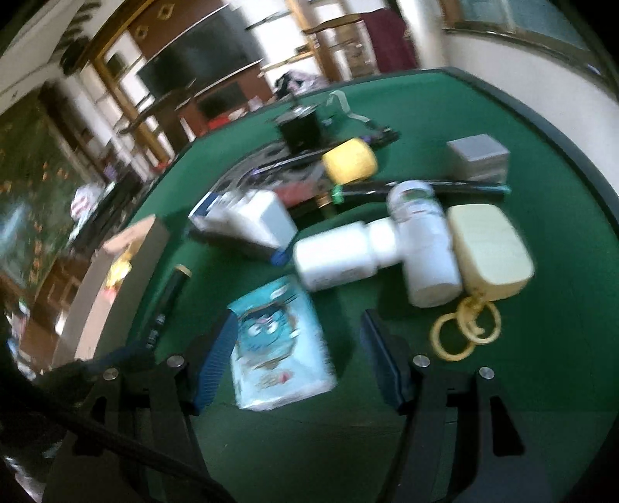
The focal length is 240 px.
Give a pixel on a cream case, and its distance along the optical axis in cm.
Answer: 489,252, 9cm
How far into the scene is the grey box at 478,157, counting from the camera? A rough figure will do. Use a full sentence.
Answer: The distance from the camera to the grey box at 478,157 is 12cm.
Say the depth of the yellow roll. A rough figure will do. Use a full sentence.
Answer: The yellow roll is at a depth of 18cm.
Check the photo: how much farther is the spot at pixel 253,279 than the spot at pixel 404,353? A rough figure will do. Use a full sentence.
Answer: Depth-wise, the spot at pixel 253,279 exceeds the spot at pixel 404,353 by 11cm.
hey which is further back, the spot at pixel 204,361 or the spot at pixel 142,330
Use a full sentence.
Answer: Depth comparison of the spot at pixel 204,361 and the spot at pixel 142,330: the farther is the spot at pixel 142,330.
